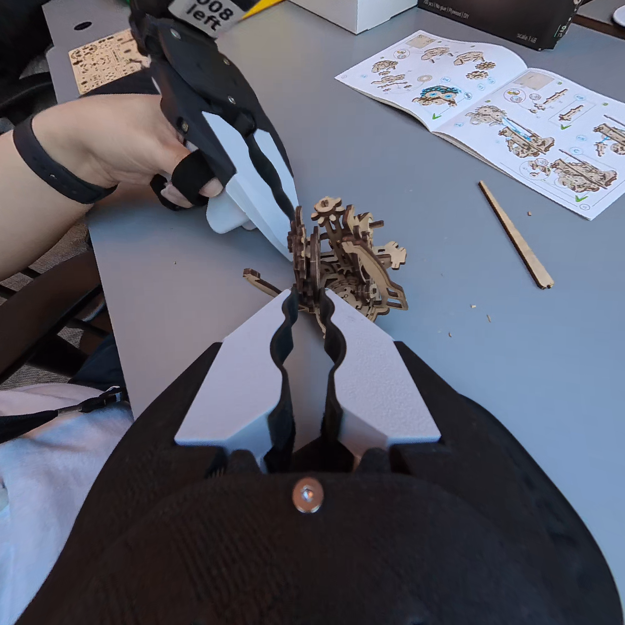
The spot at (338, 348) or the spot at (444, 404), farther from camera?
The spot at (338, 348)
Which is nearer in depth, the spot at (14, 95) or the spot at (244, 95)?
The spot at (244, 95)
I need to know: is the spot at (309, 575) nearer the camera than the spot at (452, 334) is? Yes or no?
Yes
